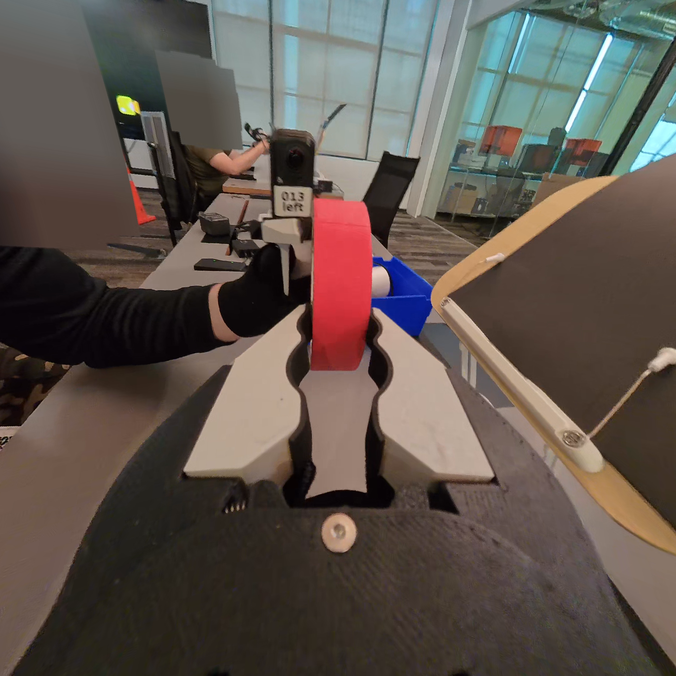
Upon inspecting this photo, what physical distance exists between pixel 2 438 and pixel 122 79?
3826 millimetres

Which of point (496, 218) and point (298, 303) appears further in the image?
point (496, 218)

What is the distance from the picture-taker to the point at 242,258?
90.0 cm

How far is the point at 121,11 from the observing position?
2461 millimetres

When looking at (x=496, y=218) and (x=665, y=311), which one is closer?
(x=665, y=311)

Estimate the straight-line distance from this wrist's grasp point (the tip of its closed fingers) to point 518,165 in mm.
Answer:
5799

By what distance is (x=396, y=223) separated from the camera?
451.0cm

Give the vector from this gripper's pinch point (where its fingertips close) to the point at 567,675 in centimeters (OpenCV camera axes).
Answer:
(2.9, 5.8, -11.6)

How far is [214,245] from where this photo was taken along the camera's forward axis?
96.3 cm

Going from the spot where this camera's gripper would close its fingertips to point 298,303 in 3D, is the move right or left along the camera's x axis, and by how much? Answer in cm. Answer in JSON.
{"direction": "left", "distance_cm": 4.0}

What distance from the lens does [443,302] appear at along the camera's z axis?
34.4cm

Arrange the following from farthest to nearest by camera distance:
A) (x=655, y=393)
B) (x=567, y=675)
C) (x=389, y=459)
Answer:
(x=655, y=393) → (x=389, y=459) → (x=567, y=675)

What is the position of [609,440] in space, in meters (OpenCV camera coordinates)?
(0.182, 0.069, 0.190)

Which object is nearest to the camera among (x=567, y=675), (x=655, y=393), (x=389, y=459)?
(x=567, y=675)

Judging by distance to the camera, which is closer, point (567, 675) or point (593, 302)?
point (567, 675)

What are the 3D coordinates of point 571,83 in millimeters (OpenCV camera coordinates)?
(3501, -3812, 4250)

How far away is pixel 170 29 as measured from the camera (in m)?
2.572

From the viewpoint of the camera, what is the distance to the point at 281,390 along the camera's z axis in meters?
0.084

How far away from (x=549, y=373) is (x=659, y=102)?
621.3cm

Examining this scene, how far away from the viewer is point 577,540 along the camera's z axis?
5.2 centimetres

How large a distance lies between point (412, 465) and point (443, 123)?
5739mm

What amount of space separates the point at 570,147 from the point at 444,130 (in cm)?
187.9

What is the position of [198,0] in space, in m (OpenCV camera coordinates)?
(-1.676, -4.056, 3.413)

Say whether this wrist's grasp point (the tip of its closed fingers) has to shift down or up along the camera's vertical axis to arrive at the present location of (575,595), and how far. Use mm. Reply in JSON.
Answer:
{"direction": "down", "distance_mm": 56}

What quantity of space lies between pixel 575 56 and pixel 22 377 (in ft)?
22.112

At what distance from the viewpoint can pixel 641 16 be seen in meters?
3.517

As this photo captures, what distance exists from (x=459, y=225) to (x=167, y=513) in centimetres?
551.6
